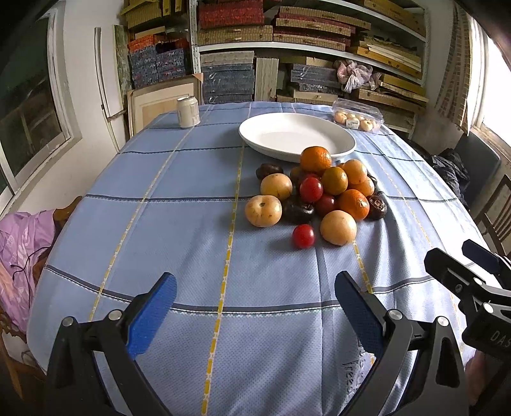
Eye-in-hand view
[request] The red cherry tomato at x=304, y=237: how wide, in mm? No need to be exact. Just the number.
[reply] 26
[request] What is the Euclidean distance between the red cherry tomato at x=304, y=237 and the dark brown fruit at x=265, y=169, in mm? No need to be exact. Just the number.
[reply] 121
[request] Which one is more in the foreground, the dark brown fruit at x=265, y=169 or the white dish?
[reply] dark brown fruit
